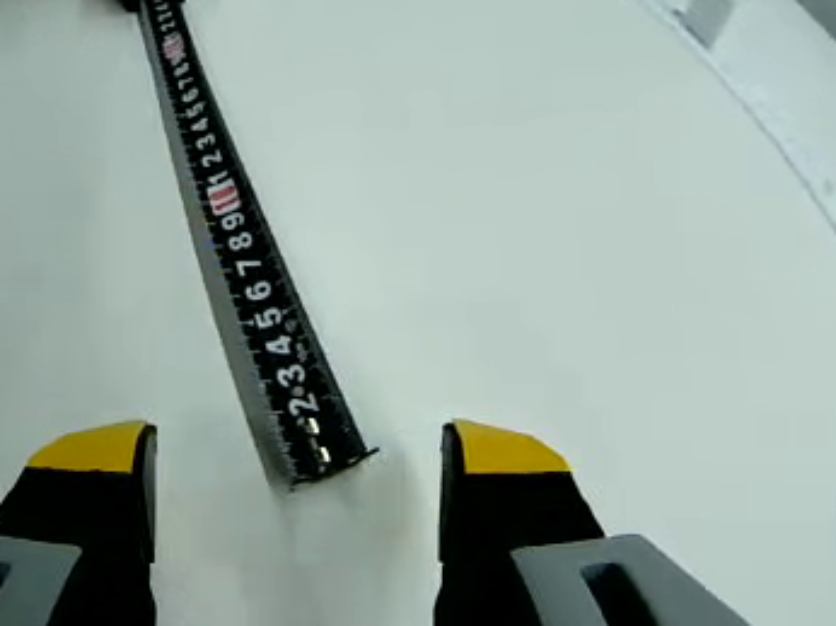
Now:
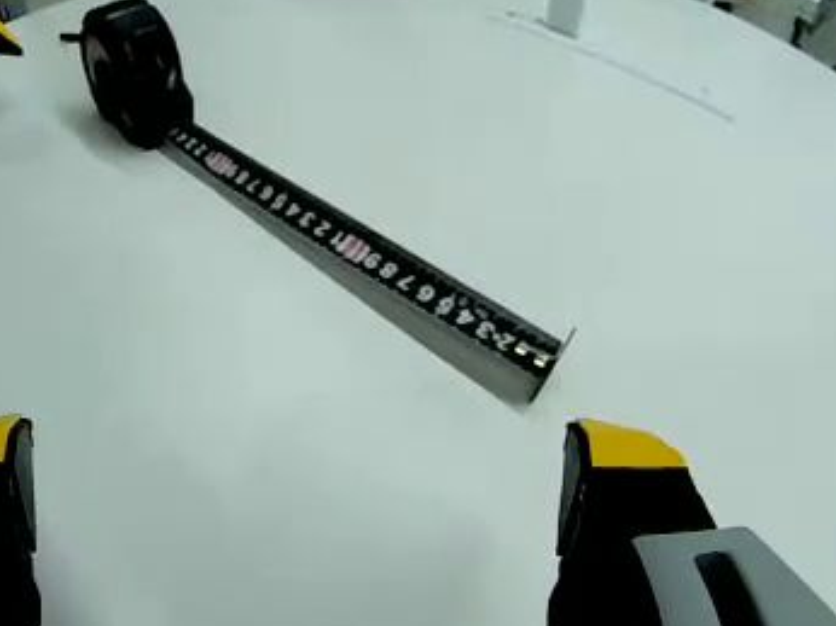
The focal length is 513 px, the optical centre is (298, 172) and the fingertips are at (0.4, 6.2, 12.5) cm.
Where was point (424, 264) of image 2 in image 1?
[276, 254]
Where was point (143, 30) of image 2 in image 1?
out of view
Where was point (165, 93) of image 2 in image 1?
out of view
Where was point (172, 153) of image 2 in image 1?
[143, 21]
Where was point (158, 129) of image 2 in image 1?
out of view
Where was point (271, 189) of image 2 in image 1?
[196, 93]
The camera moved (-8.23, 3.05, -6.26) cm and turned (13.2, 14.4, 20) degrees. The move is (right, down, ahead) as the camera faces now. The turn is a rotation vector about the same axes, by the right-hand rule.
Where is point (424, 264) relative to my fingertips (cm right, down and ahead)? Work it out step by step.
Same point in image 1: (276, 254)
Lens distortion: small
Corrected for the turn = (276, 254) rotated by (-13.2, -14.4, -20) degrees = (194, 413)
Disparity in x = 194 - 424 = -230 px
Pixels from centre = 194 - 298 = -104 px
Depth = (focal length * move right - pixels from centre * move ahead) / disparity = (513 * (-8.23) - (-104) * (-6.26)) / (-230) = (-4221.99 - 651.04) / (-230) = -4873.03 / (-230) = 21.2 cm
Right of the camera: about 5.4 cm
Down from the camera: about 3.9 cm
Offset = (right, down, depth) - fingertips = (5.4, 3.9, 21.2) - (0.4, 6.2, 12.5) = (5.0, -2.3, 8.7) cm
Is that point where the fingertips would close? no
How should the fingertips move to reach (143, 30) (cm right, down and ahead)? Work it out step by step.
Same point in image 1: out of view, so can't triangulate
Estimated depth: about 29.0 cm
Right of the camera: about -9.3 cm
Down from the camera: about -8.6 cm
Offset = (right, down, depth) - fingertips = (-9.3, -8.6, 29.0) - (0.4, 6.2, 12.5) = (-9.7, -14.8, 16.5) cm
Is that point where the fingertips would close? no
